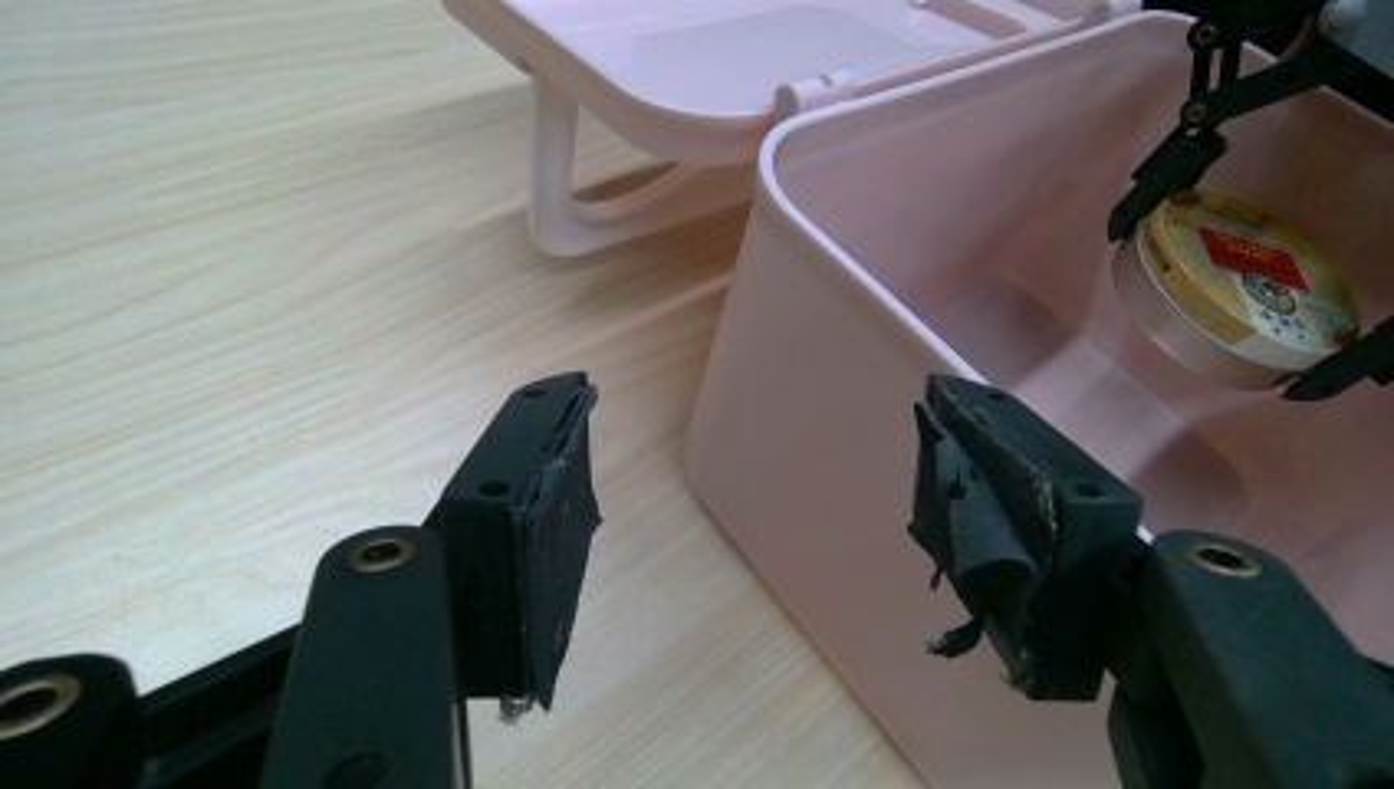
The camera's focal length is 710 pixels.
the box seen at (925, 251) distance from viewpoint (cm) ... 27
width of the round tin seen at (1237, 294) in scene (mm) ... 65
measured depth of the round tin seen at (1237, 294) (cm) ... 22
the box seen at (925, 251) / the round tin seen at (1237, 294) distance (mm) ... 99
